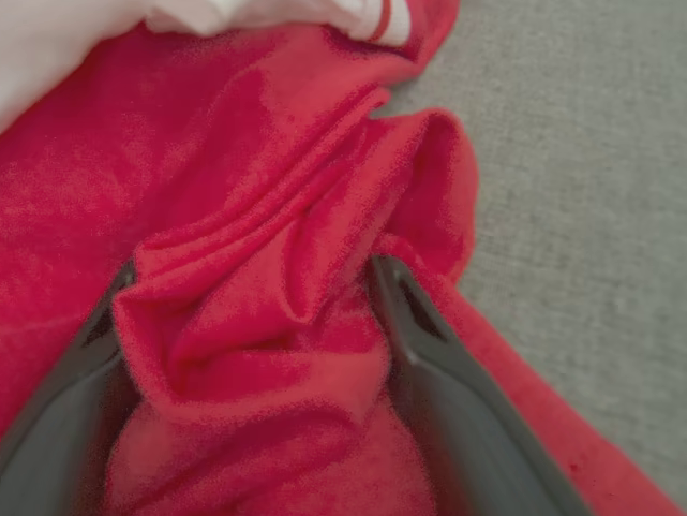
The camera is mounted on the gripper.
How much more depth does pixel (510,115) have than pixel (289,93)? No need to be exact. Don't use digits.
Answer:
one inch
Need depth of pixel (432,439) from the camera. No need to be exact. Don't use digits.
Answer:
three inches
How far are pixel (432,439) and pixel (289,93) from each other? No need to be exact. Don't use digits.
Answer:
three inches
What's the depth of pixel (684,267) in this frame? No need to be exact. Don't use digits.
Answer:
four inches
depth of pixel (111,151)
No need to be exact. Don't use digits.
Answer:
four inches
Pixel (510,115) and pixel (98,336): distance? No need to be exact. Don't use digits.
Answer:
four inches
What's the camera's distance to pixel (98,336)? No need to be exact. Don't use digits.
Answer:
three inches
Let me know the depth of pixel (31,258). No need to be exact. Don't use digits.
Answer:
four inches
